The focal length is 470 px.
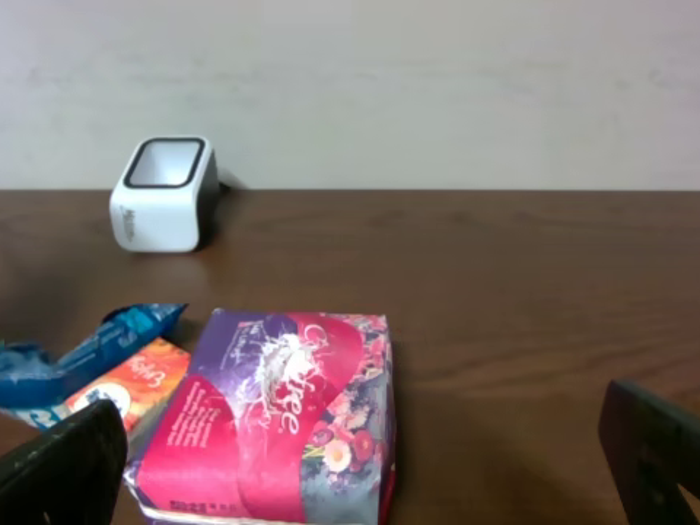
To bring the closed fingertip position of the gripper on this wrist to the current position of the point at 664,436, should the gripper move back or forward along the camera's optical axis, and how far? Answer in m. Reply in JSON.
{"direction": "back", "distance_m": 0.018}

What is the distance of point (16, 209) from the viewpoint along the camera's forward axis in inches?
22.78

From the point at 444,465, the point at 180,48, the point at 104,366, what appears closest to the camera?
the point at 444,465

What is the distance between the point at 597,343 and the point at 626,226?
0.217 meters

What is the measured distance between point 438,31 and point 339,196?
0.215m

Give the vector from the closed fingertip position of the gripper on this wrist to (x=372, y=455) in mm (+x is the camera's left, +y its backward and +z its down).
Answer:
(-11, -122, 54)

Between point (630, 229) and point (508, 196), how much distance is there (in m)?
0.140

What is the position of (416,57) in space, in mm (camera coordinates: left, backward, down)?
(-72, -508, -221)

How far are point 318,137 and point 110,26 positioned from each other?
0.256 metres

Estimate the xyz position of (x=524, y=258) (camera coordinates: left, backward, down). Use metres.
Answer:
(-0.170, -0.462, -0.004)

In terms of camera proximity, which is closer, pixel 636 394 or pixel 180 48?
pixel 636 394

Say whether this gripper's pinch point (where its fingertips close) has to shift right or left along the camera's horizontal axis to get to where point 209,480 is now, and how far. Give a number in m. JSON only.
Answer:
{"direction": "left", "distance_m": 0.063}

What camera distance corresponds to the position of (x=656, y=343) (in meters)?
0.356

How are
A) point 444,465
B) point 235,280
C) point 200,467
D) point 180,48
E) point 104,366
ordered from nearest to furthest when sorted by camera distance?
1. point 200,467
2. point 444,465
3. point 104,366
4. point 235,280
5. point 180,48

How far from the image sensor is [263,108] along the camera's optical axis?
0.550 m

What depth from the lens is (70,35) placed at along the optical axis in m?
0.520

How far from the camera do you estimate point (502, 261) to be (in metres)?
0.457

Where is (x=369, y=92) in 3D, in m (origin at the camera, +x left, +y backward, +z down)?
(-0.022, -0.532, -0.191)

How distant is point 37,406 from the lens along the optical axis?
0.907ft

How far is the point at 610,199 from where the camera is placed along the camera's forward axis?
0.568 metres

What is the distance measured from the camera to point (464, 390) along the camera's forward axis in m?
0.321

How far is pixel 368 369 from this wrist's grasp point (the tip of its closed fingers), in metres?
0.170

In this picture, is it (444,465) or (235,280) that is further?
(235,280)

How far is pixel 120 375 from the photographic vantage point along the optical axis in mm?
288

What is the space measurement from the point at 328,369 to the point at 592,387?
189mm

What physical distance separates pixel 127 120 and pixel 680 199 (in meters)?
0.673

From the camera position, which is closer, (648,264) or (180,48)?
(648,264)
